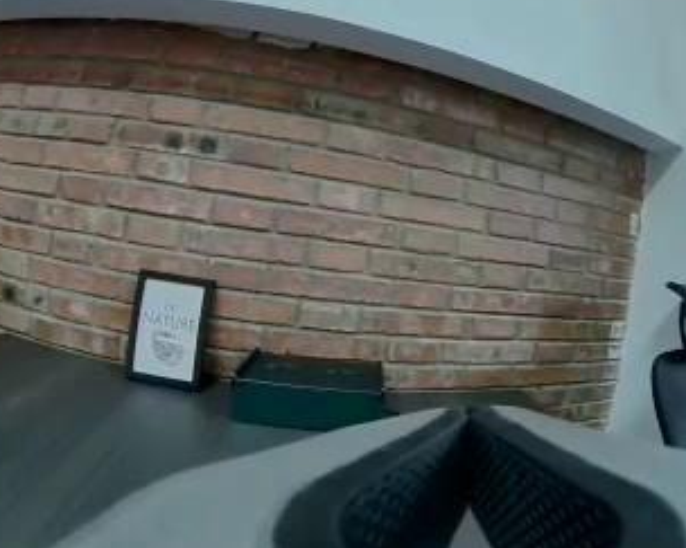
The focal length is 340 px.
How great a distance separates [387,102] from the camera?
0.650 metres

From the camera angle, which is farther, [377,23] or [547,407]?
[547,407]

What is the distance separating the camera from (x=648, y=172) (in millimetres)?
648

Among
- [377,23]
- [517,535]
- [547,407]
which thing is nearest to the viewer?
[517,535]

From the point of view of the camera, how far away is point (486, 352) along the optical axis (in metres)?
0.714

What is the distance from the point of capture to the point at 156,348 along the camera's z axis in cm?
65.1

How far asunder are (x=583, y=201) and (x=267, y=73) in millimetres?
776

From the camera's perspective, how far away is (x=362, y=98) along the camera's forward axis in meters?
0.649

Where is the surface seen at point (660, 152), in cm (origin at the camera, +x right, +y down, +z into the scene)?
(80.2, -32.0, 59.5)

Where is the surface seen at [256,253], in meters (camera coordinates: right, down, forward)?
(-0.166, -0.037, 0.682)

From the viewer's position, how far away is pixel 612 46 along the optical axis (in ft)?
1.617

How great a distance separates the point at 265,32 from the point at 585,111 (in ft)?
2.298

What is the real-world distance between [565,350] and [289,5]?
946mm

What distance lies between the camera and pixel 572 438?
73 millimetres

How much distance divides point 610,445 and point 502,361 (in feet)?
2.408

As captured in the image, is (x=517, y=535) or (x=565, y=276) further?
(x=565, y=276)

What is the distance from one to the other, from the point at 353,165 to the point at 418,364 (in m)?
0.432

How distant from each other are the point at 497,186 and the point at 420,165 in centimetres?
17.9

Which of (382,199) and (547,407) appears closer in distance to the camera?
(382,199)

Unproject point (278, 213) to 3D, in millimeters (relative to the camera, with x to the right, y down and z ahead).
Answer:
(-125, -114, 674)

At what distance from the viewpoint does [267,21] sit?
544 mm

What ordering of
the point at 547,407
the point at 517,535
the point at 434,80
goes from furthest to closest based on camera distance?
the point at 547,407, the point at 434,80, the point at 517,535

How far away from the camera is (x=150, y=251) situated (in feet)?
2.225
